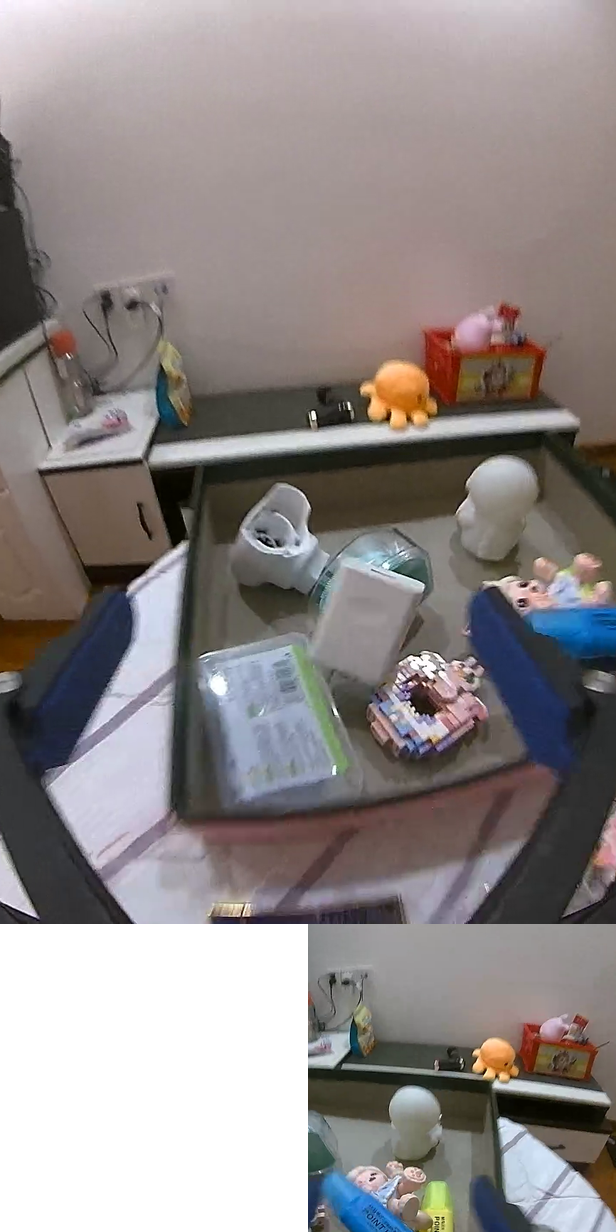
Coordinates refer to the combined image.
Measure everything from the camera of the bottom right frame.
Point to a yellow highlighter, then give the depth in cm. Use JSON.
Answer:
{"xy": [439, 1230], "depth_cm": 16.8}

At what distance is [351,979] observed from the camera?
114.1 centimetres

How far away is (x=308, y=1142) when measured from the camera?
0.625 feet

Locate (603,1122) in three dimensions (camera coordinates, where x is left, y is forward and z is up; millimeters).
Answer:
(-655, 1079, -173)

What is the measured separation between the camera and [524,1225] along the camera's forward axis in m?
0.078

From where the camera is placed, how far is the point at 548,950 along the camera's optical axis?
3.540ft

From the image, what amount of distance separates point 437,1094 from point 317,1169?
0.150 meters

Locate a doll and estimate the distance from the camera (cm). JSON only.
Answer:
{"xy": [387, 1187], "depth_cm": 16.4}

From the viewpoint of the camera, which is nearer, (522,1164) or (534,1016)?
(522,1164)

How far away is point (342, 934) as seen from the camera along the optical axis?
3.411 ft

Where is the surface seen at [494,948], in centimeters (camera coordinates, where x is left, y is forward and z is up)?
(-17.5, 108.8, 57.4)

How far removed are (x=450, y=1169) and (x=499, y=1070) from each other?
2.712 ft

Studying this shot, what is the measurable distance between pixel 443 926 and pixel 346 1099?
1.025 meters

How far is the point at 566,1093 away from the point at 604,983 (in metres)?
0.618

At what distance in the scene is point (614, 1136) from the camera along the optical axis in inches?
56.47

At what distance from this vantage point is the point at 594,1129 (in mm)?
1035

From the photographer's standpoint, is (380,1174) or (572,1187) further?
(572,1187)

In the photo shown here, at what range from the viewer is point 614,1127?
147.6cm

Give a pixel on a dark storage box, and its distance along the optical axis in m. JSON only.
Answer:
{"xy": [495, 1161], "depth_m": 0.203}

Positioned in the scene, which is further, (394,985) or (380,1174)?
(394,985)
